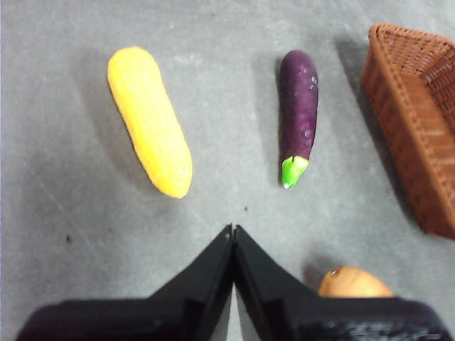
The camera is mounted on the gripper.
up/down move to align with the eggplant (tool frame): Up 0.009 meters.
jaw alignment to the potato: Right 0.094 meters, then down 0.099 meters.
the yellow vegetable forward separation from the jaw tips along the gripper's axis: 0.139 meters.
